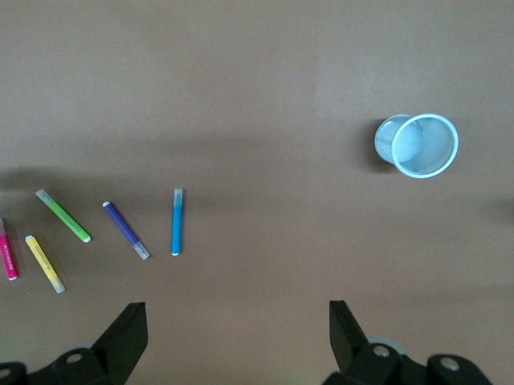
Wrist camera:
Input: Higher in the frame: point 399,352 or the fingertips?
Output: In the frame, the fingertips appear higher than point 399,352.
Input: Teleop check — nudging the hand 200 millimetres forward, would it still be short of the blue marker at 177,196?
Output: Yes.
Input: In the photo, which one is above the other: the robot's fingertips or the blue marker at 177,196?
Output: The blue marker at 177,196 appears above the robot's fingertips in the photo.
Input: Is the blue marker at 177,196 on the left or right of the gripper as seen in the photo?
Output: The blue marker at 177,196? left.
